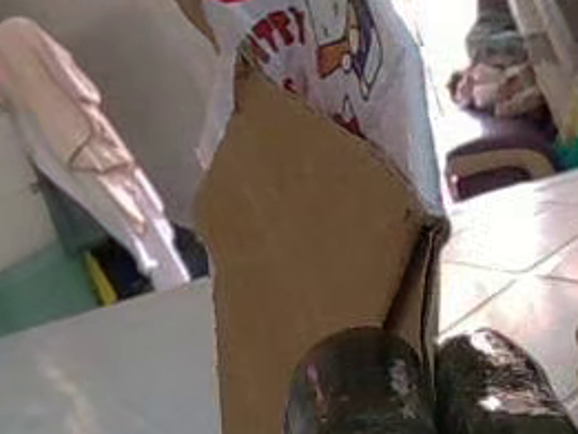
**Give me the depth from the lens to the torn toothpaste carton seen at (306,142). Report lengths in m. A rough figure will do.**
about 0.14 m

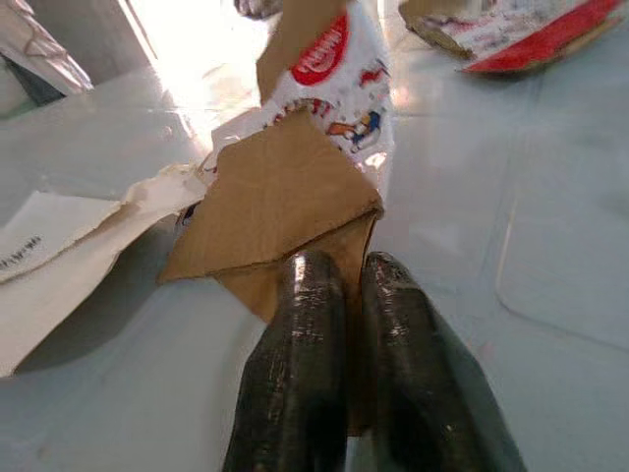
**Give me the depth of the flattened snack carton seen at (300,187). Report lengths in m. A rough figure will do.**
about 0.14 m

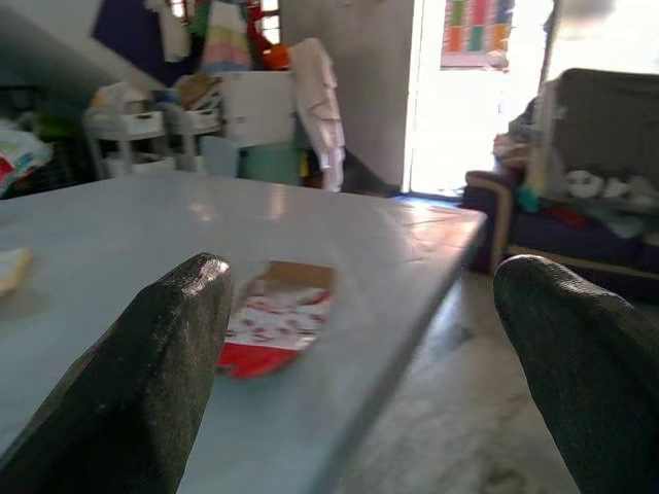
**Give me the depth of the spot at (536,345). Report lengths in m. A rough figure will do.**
about 0.08 m

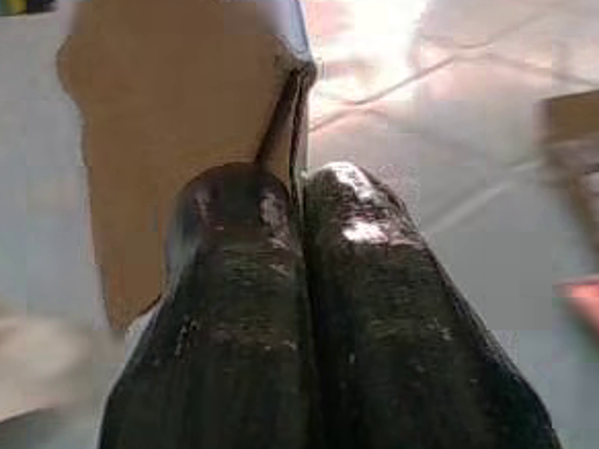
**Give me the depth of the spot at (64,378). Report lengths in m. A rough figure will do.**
about 0.29 m

